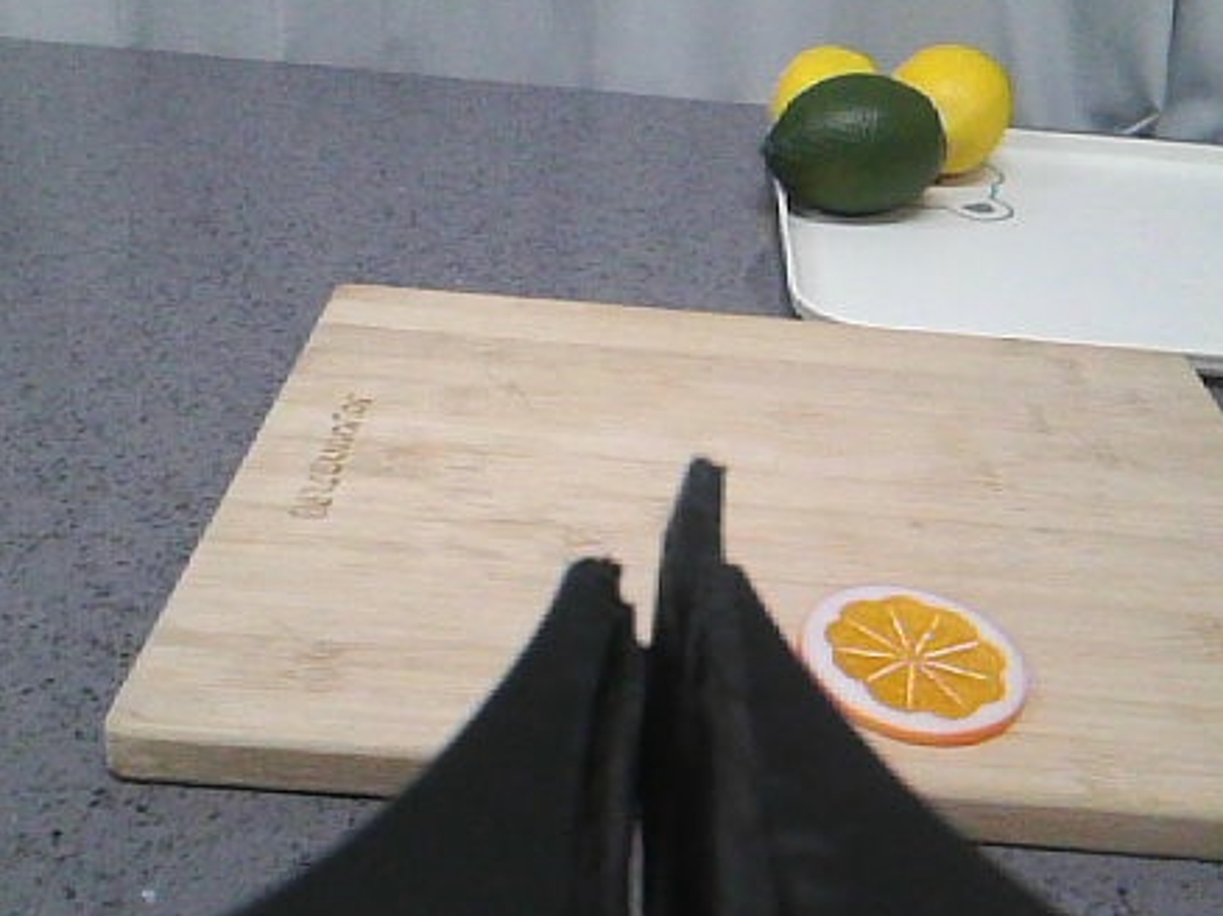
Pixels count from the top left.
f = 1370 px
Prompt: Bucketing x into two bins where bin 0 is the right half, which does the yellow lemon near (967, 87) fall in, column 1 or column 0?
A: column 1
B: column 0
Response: B

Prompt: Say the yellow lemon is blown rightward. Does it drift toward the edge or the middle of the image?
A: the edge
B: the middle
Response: A

